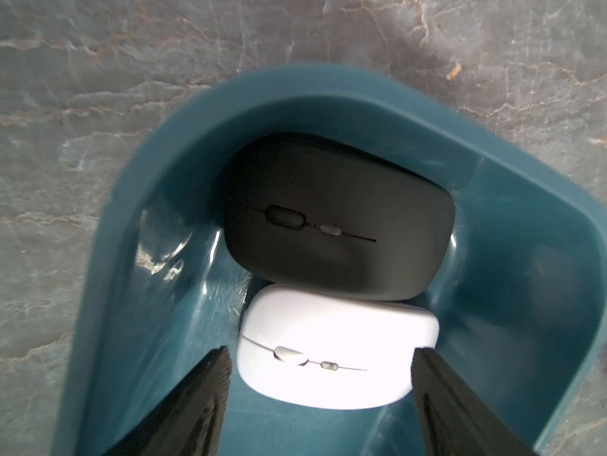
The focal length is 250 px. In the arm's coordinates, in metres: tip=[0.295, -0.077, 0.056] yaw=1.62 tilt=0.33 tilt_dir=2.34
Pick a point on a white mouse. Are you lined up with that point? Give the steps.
White mouse: pixel (336, 334)
Where the gripper would land: (305, 328)
Error right in the picture ≈ 0.014 m
Error up in the picture ≈ -0.005 m
Picture right, in the arm's axes = (cos(yaw), sin(yaw)) = (cos(1.62), sin(1.62)) = (-0.049, 0.999)
Picture up, in the arm's axes = (-sin(yaw), cos(yaw)) = (-0.999, -0.049)
Move = error right × picture right + error up × picture up = 0.014 × (-0.049, 0.999) + (-0.005) × (-0.999, -0.049) = (0.004, 0.014) m
Goal = tip + move = (0.295, -0.077) + (0.004, 0.014) = (0.299, -0.063) m
Distance to move = √(0.004² + 0.014²) = 0.015 m
Lined up (within 0.02 m)? 0.015 < 0.02, so yes
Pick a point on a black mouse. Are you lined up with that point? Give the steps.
Black mouse: pixel (340, 221)
Where the gripper would land: (305, 328)
Error right in the picture ≈ 0.014 m
Error up in the picture ≈ 0.046 m
Picture right, in the arm's axes = (cos(yaw), sin(yaw)) = (cos(1.62), sin(1.62)) = (-0.049, 0.999)
Picture up, in the arm's axes = (-sin(yaw), cos(yaw)) = (-0.999, -0.049)
Move = error right × picture right + error up × picture up = 0.014 × (-0.049, 0.999) + 0.046 × (-0.999, -0.049) = (-0.047, 0.012) m
Goal = tip + move = (0.295, -0.077) + (-0.047, 0.012) = (0.248, -0.065) m
Distance to move = √((-0.047)² + 0.012²) = 0.049 m
Lined up (within 0.02 m)? 0.049 ≥ 0.02, so no
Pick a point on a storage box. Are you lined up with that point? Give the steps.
Storage box: pixel (520, 221)
Where the gripper would land: (305, 328)
Error right in the picture ≈ 0.084 m
Error up in the picture ≈ 0.046 m
Picture right, in the arm's axes = (cos(yaw), sin(yaw)) = (cos(1.62), sin(1.62)) = (-0.049, 0.999)
Picture up, in the arm's axes = (-sin(yaw), cos(yaw)) = (-0.999, -0.049)
Move = error right × picture right + error up × picture up = 0.084 × (-0.049, 0.999) + 0.046 × (-0.999, -0.049) = (-0.050, 0.082) m
Goal = tip + move = (0.295, -0.077) + (-0.050, 0.082) = (0.245, 0.005) m
Distance to move = √((-0.050)² + 0.082²) = 0.096 m
Lined up (within 0.02 m)? 0.096 ≥ 0.02, so no
